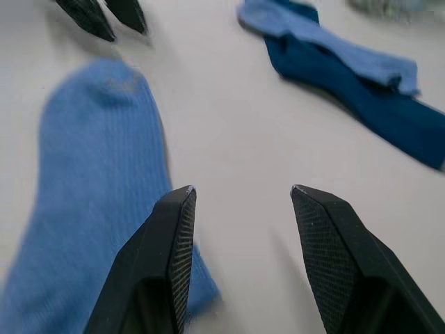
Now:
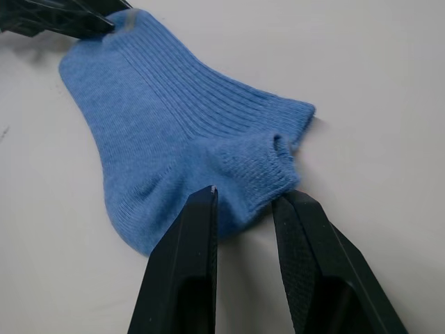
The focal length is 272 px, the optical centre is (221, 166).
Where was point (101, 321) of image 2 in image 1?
out of view
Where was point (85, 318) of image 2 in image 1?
out of view
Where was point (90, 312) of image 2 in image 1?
out of view
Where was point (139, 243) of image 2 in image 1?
out of view
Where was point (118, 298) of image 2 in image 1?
out of view
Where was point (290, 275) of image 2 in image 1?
on the gripper
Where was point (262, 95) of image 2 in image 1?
hidden
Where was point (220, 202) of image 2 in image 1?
on the gripper
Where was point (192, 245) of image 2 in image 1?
on the gripper
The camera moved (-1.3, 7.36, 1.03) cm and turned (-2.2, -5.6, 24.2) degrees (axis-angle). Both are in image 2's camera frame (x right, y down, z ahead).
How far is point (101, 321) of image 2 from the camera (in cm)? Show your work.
In image 1: out of view, so can't triangulate
Depth ≈ 9.7 cm
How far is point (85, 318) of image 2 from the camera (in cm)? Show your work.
In image 1: out of view, so can't triangulate
Depth ≈ 9.9 cm
